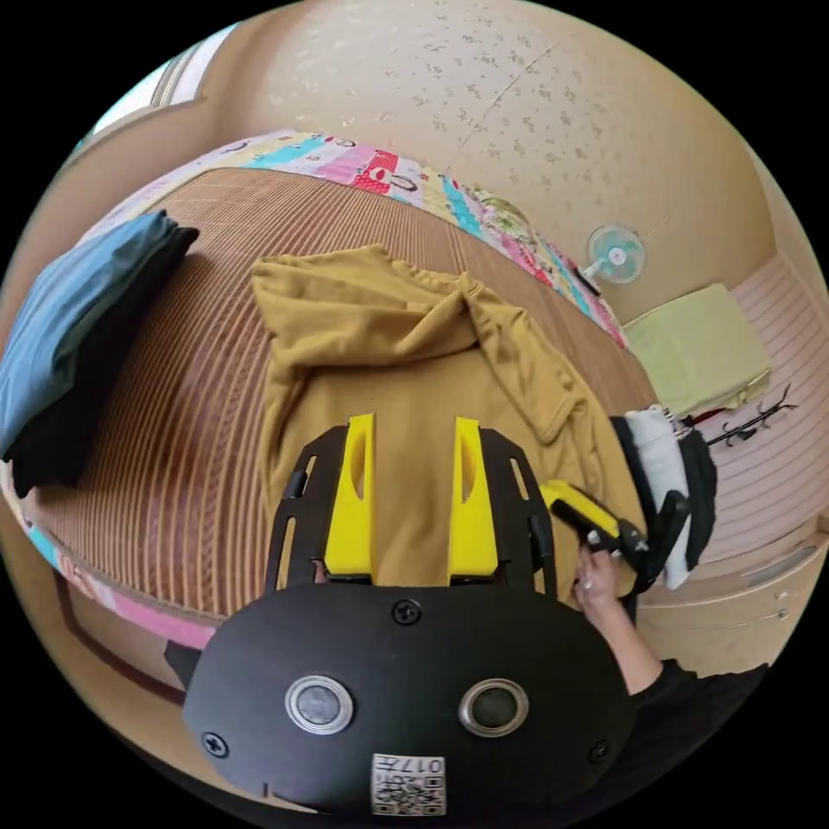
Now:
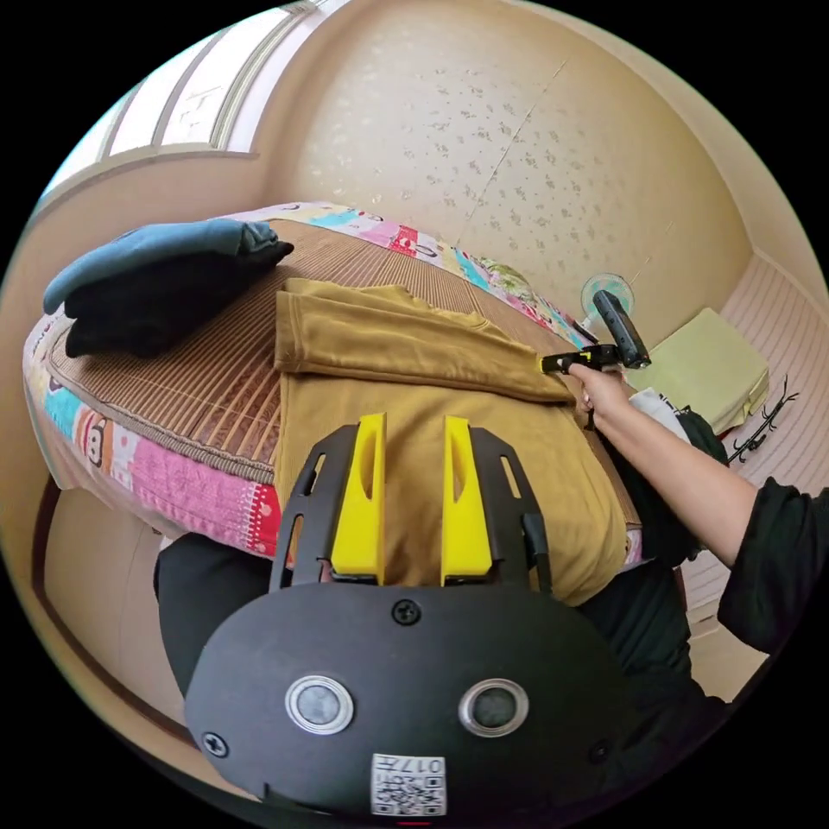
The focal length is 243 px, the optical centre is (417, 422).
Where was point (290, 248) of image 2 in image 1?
[193, 234]
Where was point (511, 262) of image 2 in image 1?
[510, 197]
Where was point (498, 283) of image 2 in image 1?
[493, 222]
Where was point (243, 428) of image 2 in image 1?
[175, 576]
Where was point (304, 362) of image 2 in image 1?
moved
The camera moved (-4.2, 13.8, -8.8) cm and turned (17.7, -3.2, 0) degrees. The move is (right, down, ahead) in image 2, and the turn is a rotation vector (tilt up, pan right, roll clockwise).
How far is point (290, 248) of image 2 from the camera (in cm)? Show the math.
In image 1: (193, 234)
Lens distortion: too large to triangulate
Estimated depth ≈ 33.7 cm
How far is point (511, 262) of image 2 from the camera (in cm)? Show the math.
In image 1: (510, 197)
Lens distortion: too large to triangulate
Estimated depth ≈ 130.8 cm
